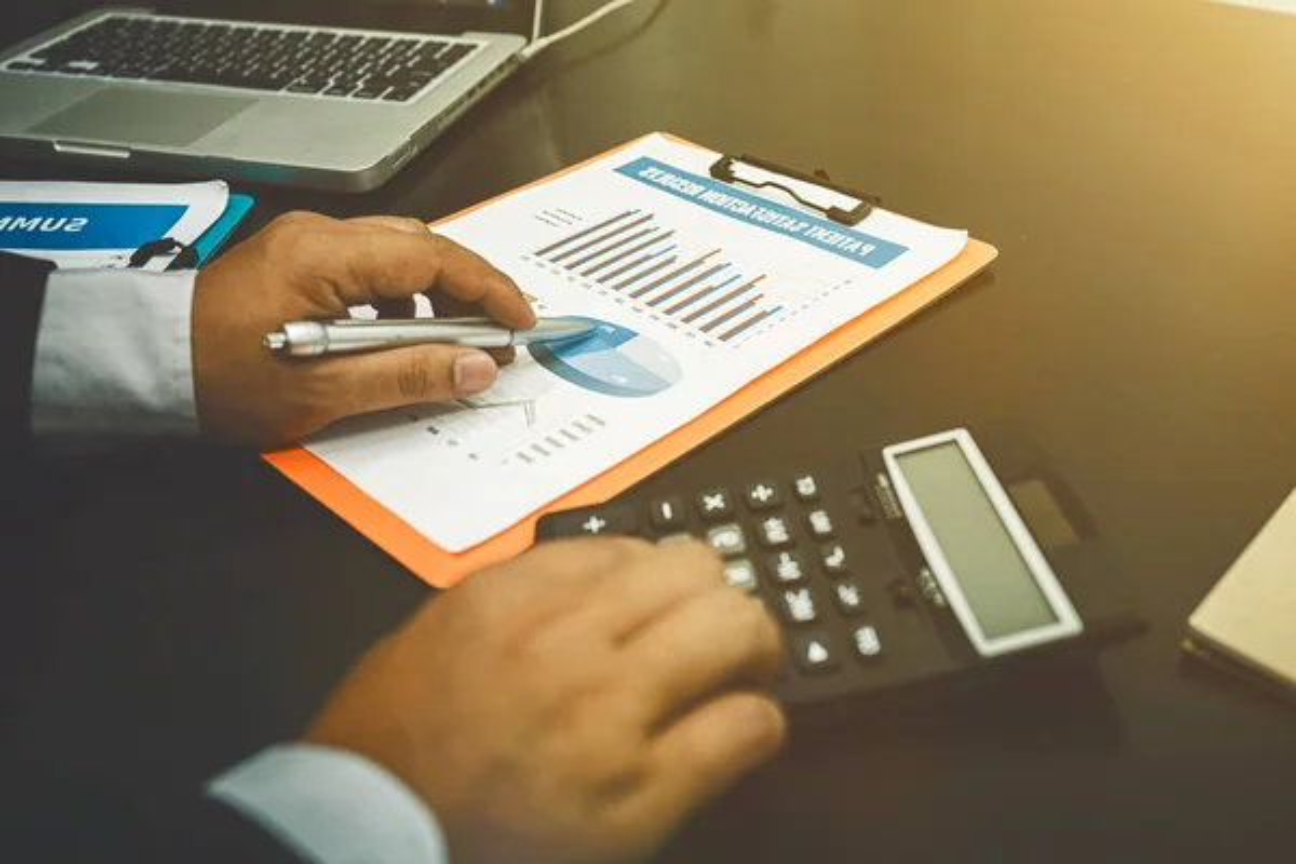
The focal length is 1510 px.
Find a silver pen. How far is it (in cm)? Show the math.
Location: (413, 335)
Opposite edges: (266, 340), (590, 327)
Apparent size = √((590 − 266)² + (340 − 327)²) = 324 px
True size ≈ 12.5 cm
Distance from the camera = focal length × true size / apparent size = 1510 × 12.5 / 324 = 58.3 cm
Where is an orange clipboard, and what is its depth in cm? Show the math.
Location: (640, 461)
Opposite edges: (361, 532), (996, 253)
Apparent size = √((996 − 361)² + (532 − 253)²) = 694 px
True size ≈ 26.4 cm
Distance from the camera = focal length × true size / apparent size = 1510 × 26.4 / 694 = 57.4 cm
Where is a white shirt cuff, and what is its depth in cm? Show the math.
Location: (115, 355)
Opposite edges: (83, 435), (147, 273)
Apparent size = √((147 − 83)² + (435 − 273)²) = 174 px
True size ≈ 7.0 cm
Distance from the camera = focal length × true size / apparent size = 1510 × 7.0 / 174 = 60.7 cm
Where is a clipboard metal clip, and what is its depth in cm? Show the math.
Location: (815, 180)
Opposite edges: (716, 160), (871, 210)
Apparent size = √((871 − 716)² + (210 − 160)²) = 163 px
True size ≈ 8.2 cm
Distance from the camera = focal length × true size / apparent size = 1510 × 8.2 / 163 = 76.0 cm
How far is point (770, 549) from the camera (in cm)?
52.0
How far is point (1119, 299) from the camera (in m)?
0.656
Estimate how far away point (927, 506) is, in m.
0.523
